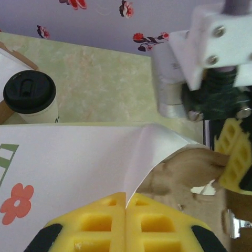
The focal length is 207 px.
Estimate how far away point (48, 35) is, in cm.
63.0
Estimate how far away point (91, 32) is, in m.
0.597
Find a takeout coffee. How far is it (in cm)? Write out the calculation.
Pixel: (29, 97)
Edge pixels: (4, 97), (56, 96)
Size in the image = sqrt((56 - 4)^2 + (97 - 96)^2) = 52 px
True size: about 8.6 cm
Depth = focal length * true size / size in the image = 207 * 8.6 / 52 = 34.2 cm
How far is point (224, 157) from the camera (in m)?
0.148
